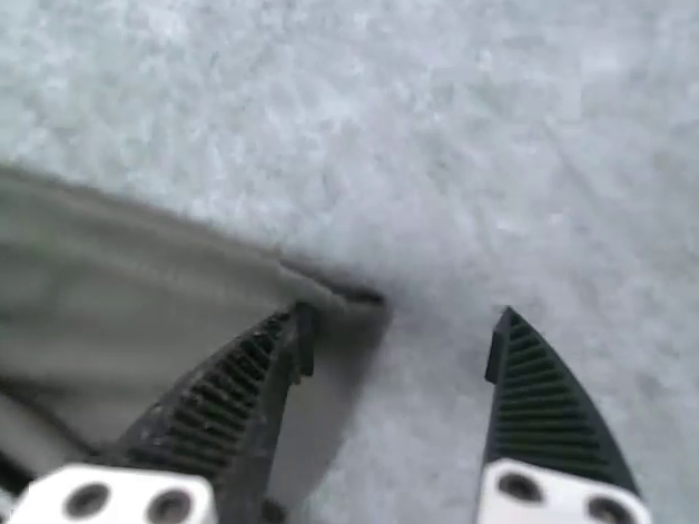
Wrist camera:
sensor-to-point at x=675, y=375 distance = 5.3 inches
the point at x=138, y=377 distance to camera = 5.3 inches
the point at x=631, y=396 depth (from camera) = 5.4 inches
